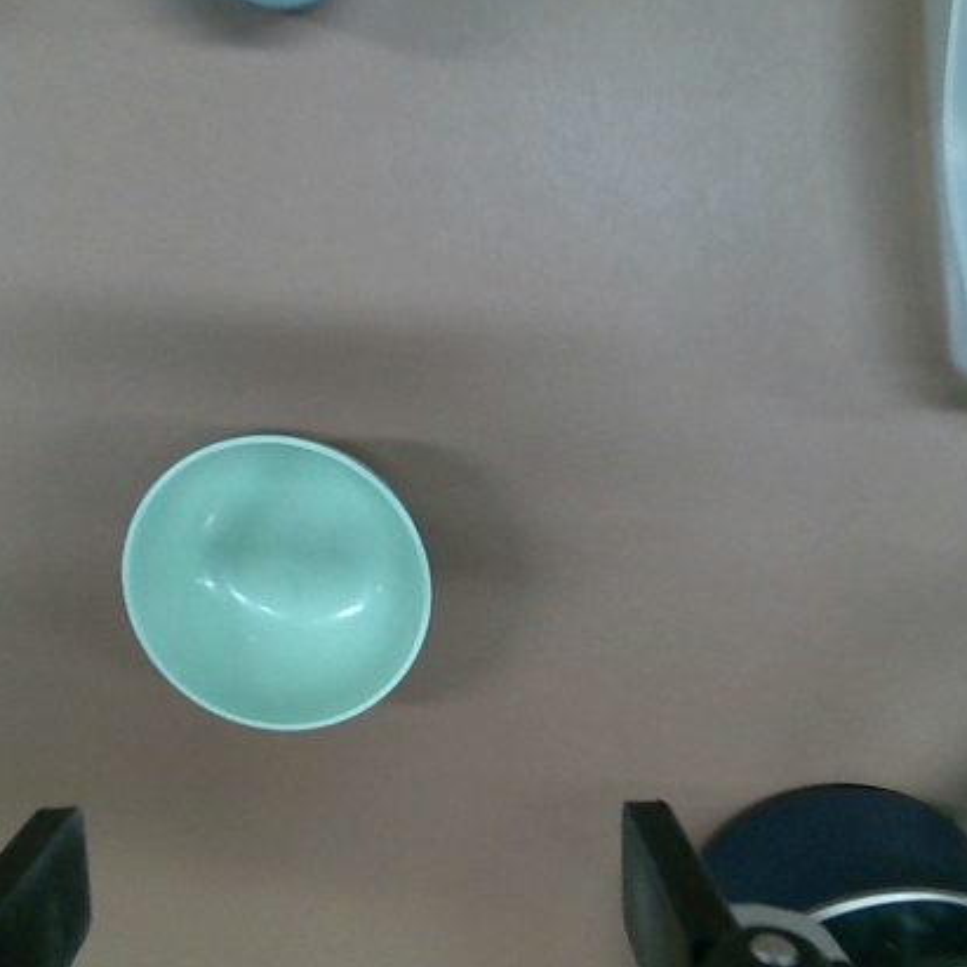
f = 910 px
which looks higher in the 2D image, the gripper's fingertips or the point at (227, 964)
the gripper's fingertips
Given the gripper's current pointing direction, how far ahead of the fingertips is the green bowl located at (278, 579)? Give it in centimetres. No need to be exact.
28
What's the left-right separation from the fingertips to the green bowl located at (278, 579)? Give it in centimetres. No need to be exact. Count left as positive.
5
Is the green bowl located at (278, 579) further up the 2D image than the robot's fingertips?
yes
